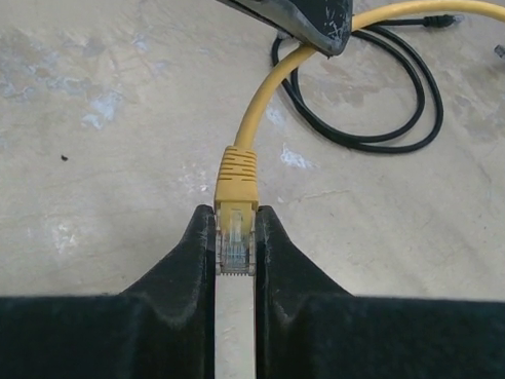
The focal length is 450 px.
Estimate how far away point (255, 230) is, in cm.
12.9
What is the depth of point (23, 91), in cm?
29.0
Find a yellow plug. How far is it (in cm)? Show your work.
Pixel: (237, 201)
Edges: (216, 210), (256, 210)
Apparent span = 256 - 216 = 40 px
True span: about 1.2 cm
Distance from the camera = focal length * true span / apparent span = 450 * 1.2 / 40 = 13.5 cm
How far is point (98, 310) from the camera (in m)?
0.034
